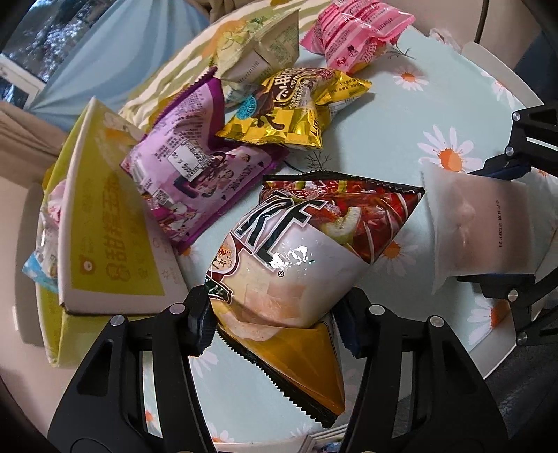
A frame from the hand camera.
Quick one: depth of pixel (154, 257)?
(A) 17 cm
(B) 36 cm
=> A
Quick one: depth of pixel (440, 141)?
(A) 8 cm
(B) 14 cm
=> B
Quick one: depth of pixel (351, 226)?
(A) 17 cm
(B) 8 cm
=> B
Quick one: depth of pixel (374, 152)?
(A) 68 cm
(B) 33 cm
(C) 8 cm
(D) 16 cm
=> D
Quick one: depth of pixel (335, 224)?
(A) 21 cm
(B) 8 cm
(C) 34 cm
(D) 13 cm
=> B
